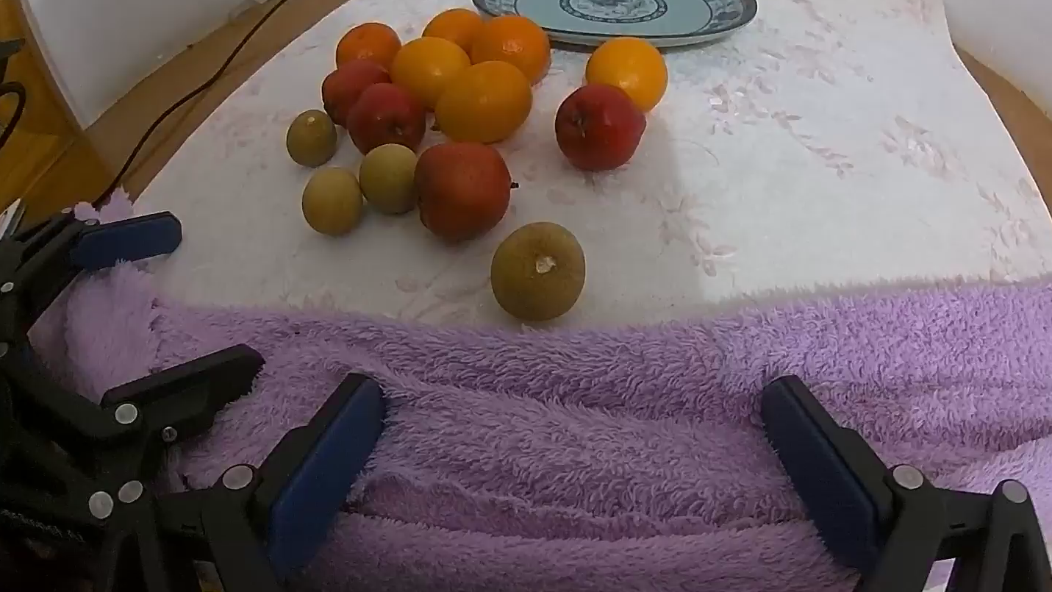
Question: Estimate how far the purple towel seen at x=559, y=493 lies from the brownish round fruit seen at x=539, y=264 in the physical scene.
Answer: 2.2 in

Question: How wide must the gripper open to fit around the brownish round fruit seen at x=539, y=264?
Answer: 1.0 in

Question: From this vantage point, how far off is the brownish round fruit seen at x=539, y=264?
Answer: 4.5 in

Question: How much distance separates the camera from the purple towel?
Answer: 3.3 in

